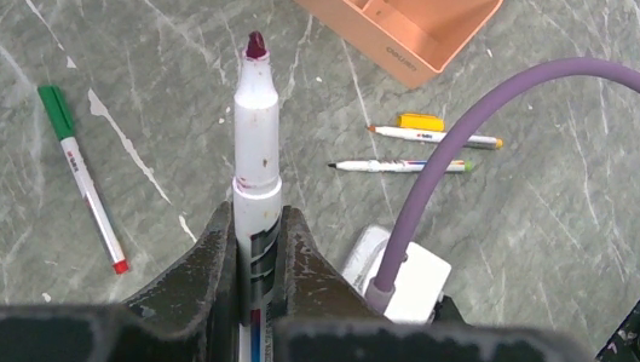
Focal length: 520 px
does the white pen seen at x=258, y=119 exceed 20 centimetres in distance from the camera
Return JSON.
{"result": false}
Tell me: pixel x=88, y=47 or pixel x=601, y=120, which is nearer the camera? Return JSON.
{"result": "pixel x=88, y=47"}
Looking at this photo, is pixel x=432, y=103 farther from the camera than pixel x=48, y=1? Return JSON.
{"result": true}
Determine the distance from the white pen seen at x=258, y=119 to pixel x=88, y=47. Use cm. Return JSON.
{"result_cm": 33.7}
What is the true 3D distance from pixel x=350, y=224 to pixel x=601, y=120 in cm? Return JSON.
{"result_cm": 31.5}
